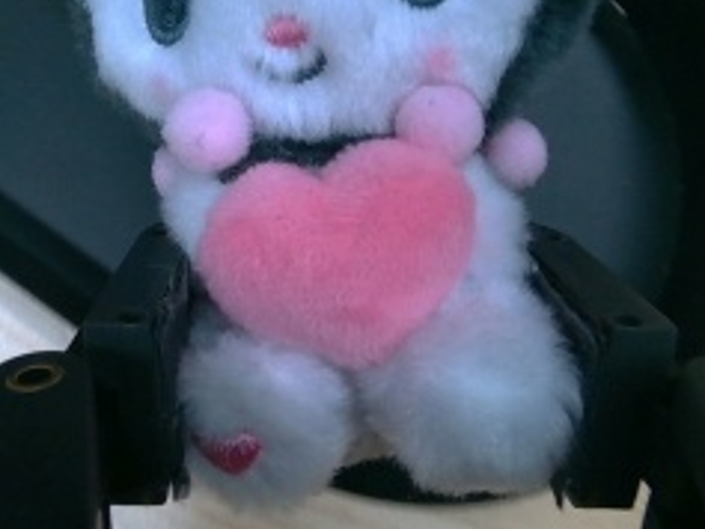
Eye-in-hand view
What is the depth value of the point at x=447, y=13? A rough figure will do. Write numbers in words.
Six centimetres.
Let me know the depth of the point at x=682, y=52. A rough figure will do. Write numbers in words.
Seventeen centimetres.
Of the point at x=75, y=81 and the point at x=480, y=236, which one is farther from the camera?
The point at x=75, y=81.
Need the closer of the point at x=242, y=435 and the point at x=185, y=524 to the camera.
The point at x=242, y=435.
The point at x=295, y=251 — depth? A rough figure will do. Write numbers in words.
Six centimetres.
What is the distance between the point at x=480, y=236 and the point at x=295, y=251, measured point to point? A rough figure will do. Write numbers in words.
Two centimetres.
